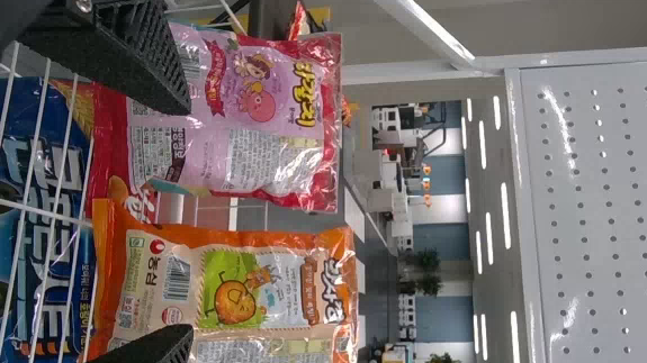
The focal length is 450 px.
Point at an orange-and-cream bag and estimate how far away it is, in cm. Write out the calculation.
Position in the image: (246, 299)
Opposite edges: (96, 300), (355, 309)
Size in pixels = sqrt((355 - 96)^2 + (309 - 300)^2) = 259 px
True size: about 21.4 cm
Depth = focal length * true size / size in pixels = 450 * 21.4 / 259 = 37.2 cm
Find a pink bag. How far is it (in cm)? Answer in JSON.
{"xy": [242, 112], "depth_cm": 36.6}
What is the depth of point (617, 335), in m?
0.37
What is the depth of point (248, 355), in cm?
35.1
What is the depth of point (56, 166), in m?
0.36
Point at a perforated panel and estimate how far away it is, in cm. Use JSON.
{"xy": [630, 265], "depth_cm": 38.1}
